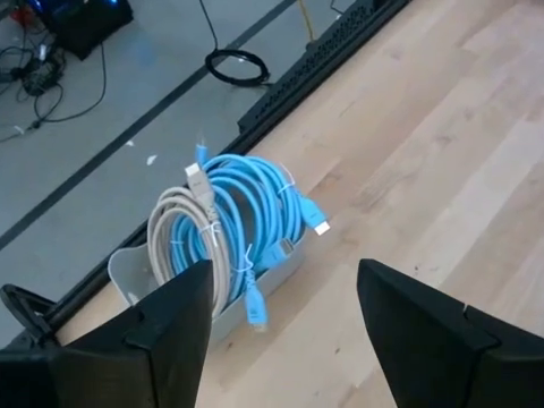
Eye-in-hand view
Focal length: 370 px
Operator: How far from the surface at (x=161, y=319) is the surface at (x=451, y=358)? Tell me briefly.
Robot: ~5.3 centimeters
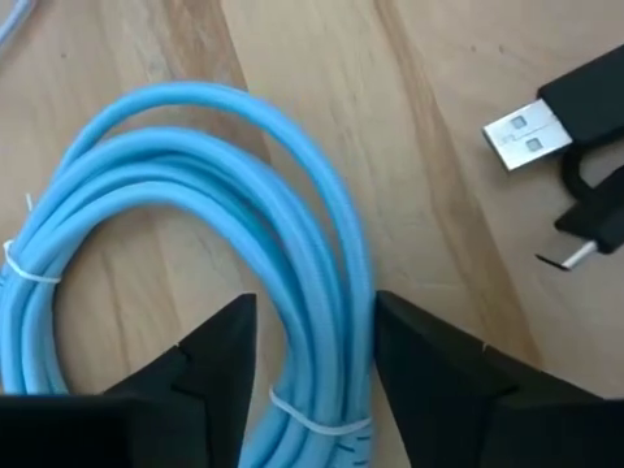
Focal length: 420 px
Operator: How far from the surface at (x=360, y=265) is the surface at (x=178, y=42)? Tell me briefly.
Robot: ~9.6 centimeters
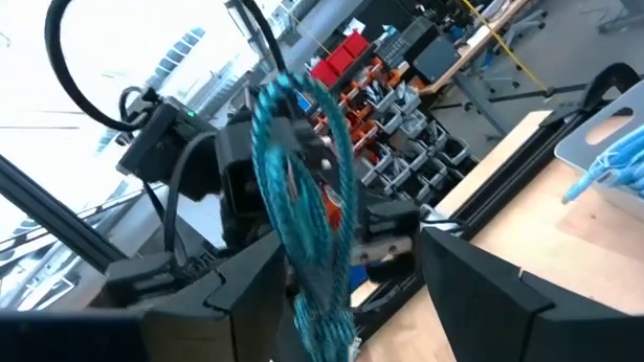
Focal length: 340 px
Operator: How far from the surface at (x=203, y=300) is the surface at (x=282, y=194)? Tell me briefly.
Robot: ~4.5 centimeters
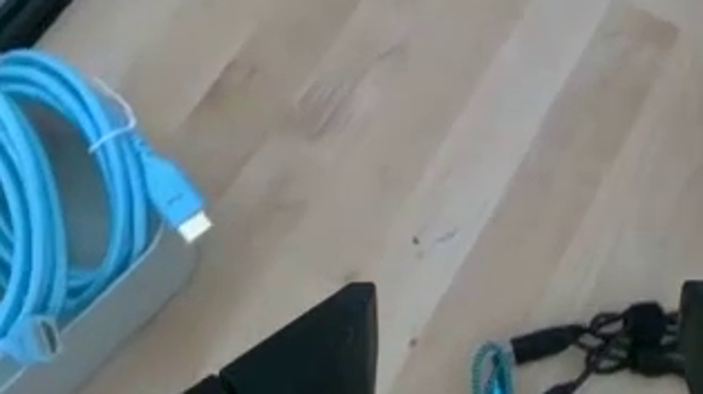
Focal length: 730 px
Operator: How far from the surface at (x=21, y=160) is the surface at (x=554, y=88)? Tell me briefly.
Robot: ~28.9 centimeters
